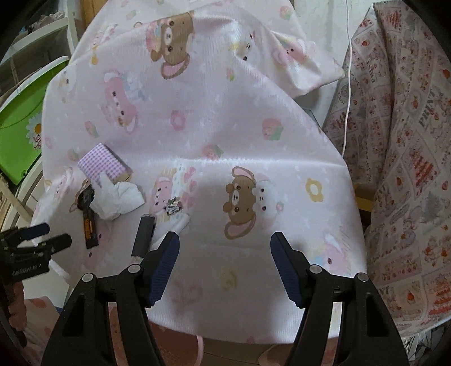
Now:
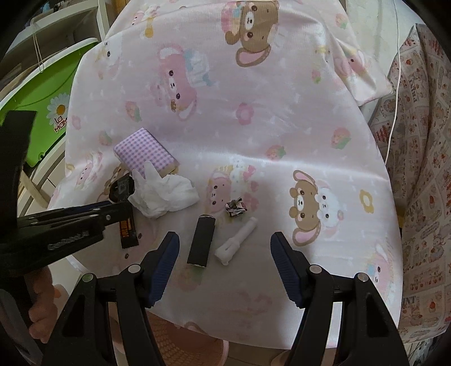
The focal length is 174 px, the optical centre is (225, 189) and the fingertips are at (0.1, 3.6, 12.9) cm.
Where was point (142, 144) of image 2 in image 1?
[99, 157]
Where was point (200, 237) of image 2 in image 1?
[141, 234]
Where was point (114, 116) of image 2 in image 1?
[77, 134]
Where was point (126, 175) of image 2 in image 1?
[89, 186]
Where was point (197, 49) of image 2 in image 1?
[130, 70]
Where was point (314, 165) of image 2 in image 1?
[254, 159]
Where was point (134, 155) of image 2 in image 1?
[93, 168]
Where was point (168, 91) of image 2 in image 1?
[115, 109]
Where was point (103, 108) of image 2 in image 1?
[68, 128]
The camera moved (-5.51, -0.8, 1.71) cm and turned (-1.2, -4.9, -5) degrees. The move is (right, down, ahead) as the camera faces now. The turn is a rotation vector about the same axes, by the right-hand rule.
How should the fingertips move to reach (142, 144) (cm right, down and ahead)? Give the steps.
Match in image 1: (99, 157)
Lens distortion: too large to triangulate
Depth ≈ 19.7 cm
Right of the camera ≈ -10.5 cm
Down from the camera ≈ -5.7 cm
From the fingertips = (right, down, depth) - fingertips = (-10.5, -5.7, 19.7) - (0.1, 3.6, 12.9) = (-10.6, -9.3, 6.8) cm
Would the fingertips close on that exact spot? no
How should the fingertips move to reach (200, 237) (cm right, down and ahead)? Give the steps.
Match in image 1: (141, 234)
Lens distortion: too large to triangulate
Depth ≈ 15.5 cm
Right of the camera = (x - centre x) * depth / focal length = (200 - 225) * 15.5 / 174 = -2.2 cm
Down from the camera = (y - centre y) * depth / focal length = (237 - 189) * 15.5 / 174 = 4.3 cm
From the fingertips = (right, down, depth) - fingertips = (-2.2, 4.3, 15.5) - (0.1, 3.6, 12.9) = (-2.3, 0.7, 2.6) cm
Would the fingertips close on that exact spot? no
